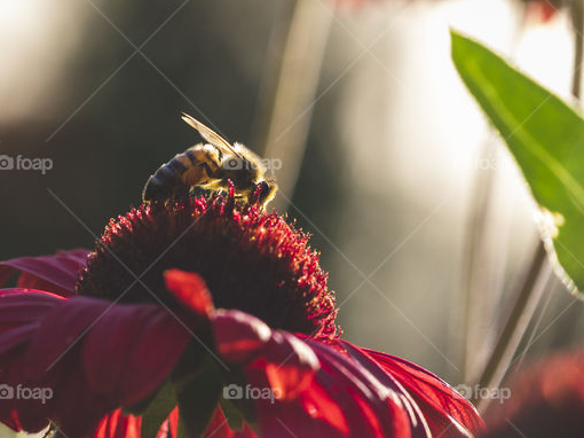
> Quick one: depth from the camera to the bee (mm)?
168 mm
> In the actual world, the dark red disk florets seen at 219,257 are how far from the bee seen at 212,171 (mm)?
21 mm
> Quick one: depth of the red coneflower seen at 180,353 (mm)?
124 mm
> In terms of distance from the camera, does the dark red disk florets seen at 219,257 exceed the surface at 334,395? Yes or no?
Yes
